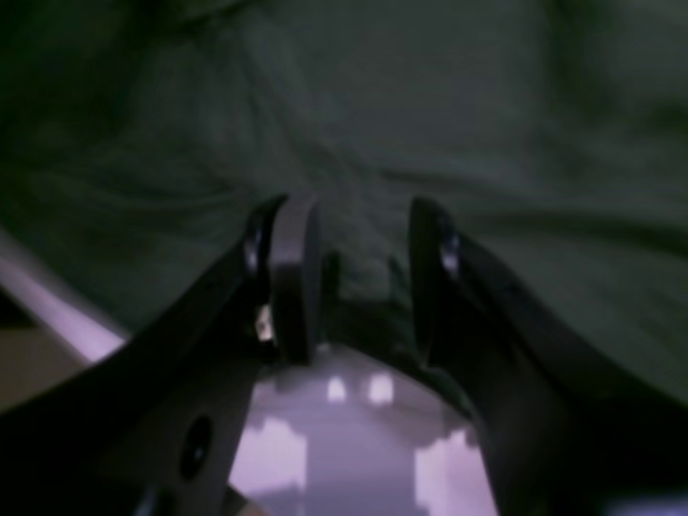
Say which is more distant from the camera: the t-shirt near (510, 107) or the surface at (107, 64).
surface at (107, 64)
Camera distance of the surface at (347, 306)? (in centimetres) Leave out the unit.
23.4
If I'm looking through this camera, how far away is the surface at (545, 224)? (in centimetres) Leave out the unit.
20.6
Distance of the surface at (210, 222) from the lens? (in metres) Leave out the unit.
0.260
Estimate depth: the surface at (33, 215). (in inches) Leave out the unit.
11.7
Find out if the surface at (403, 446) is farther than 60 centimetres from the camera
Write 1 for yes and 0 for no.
0
